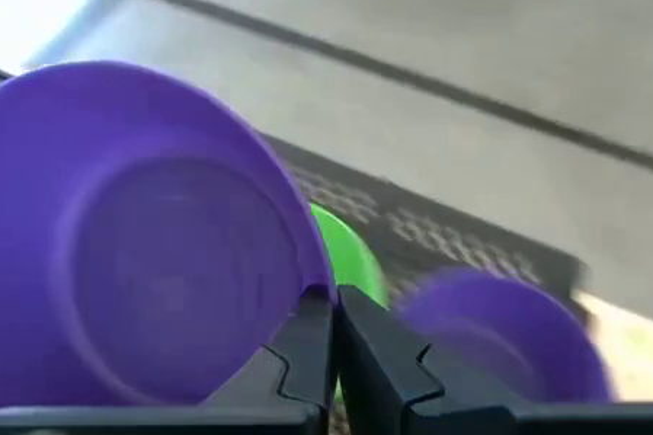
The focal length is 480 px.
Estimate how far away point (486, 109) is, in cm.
168.5
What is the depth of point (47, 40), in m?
1.822
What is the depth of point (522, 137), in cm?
163.0
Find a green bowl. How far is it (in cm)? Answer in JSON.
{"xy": [355, 268], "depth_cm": 27.3}
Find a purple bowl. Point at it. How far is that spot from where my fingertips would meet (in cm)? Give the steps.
Where the fingertips would meet: pixel (341, 311), depth ~ 10.9 cm
Purple bowl: pixel (485, 314), depth ~ 26.9 cm
Ahead = object depth - fingertip depth = 26.9 - 10.9 = 16.0 cm
Right of the fingertips ~ 9.7 cm
Down from the fingertips ~ 3.0 cm
Straight-line distance = sqrt(ahead**2 + right**2 + down**2) = sqrt(16.0**2 + 9.7**2 + 3.0**2) = 18.9 cm
